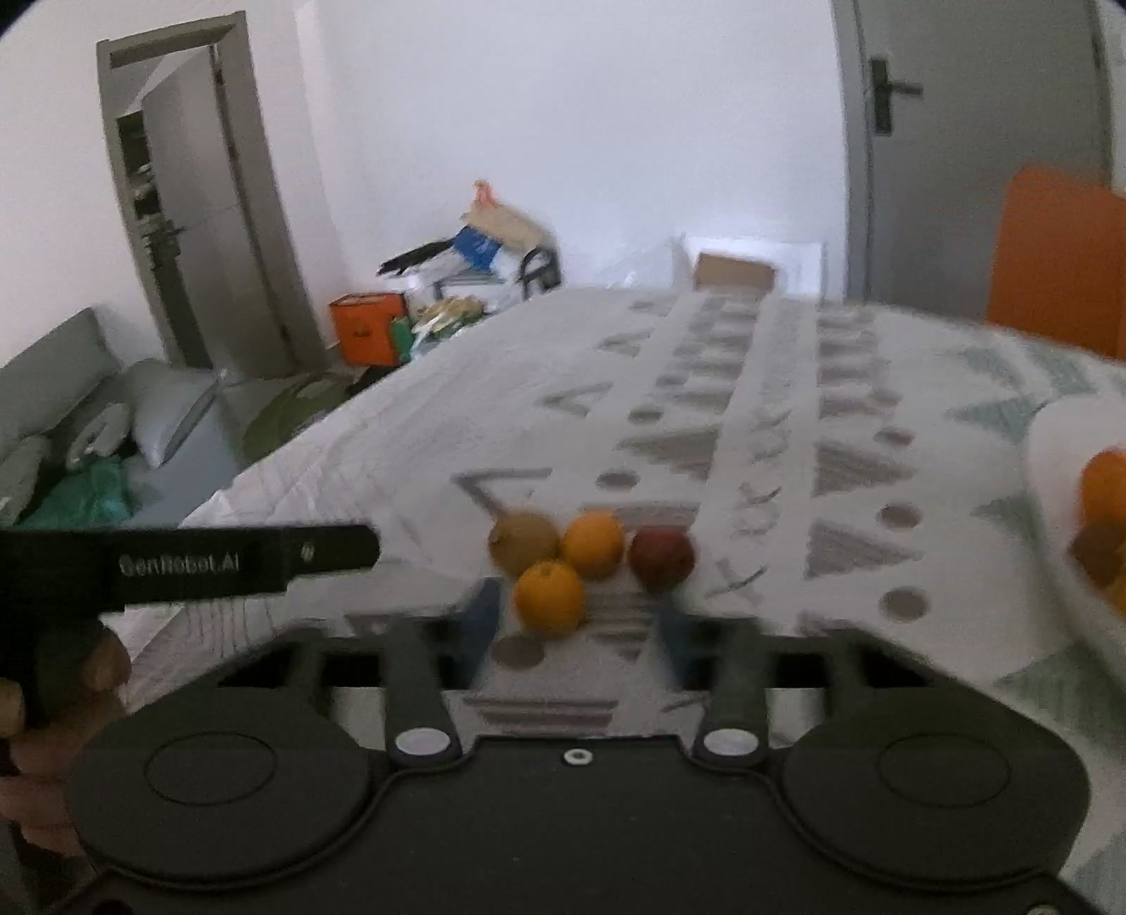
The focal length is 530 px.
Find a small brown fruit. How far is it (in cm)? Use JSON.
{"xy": [526, 538], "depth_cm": 18.9}
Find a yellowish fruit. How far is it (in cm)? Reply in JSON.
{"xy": [549, 595], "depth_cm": 16.7}
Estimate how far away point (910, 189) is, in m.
1.118
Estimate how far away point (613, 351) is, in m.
0.358
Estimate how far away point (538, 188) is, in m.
1.679
